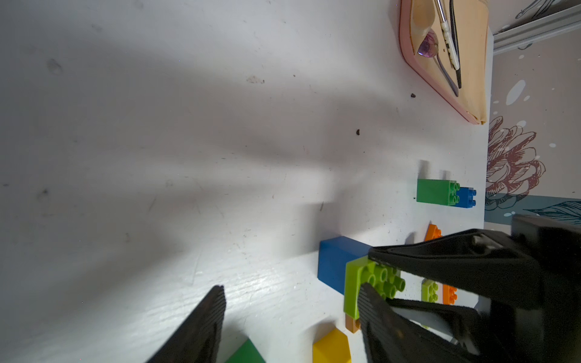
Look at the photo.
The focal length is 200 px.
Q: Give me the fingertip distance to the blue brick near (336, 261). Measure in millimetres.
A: About 79 mm from the blue brick near (336, 261).
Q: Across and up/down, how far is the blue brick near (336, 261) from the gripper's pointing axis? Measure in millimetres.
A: Move 38 mm right and 42 mm down.
